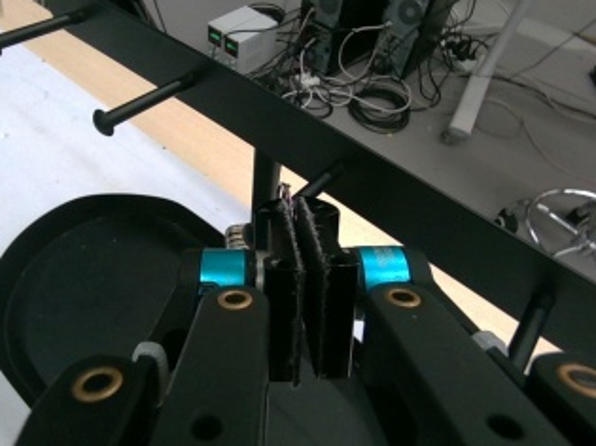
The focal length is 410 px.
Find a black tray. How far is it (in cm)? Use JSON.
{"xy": [84, 278], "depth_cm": 30.2}
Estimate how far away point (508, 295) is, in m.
0.12
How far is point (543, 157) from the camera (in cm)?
142.7
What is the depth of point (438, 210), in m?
0.12
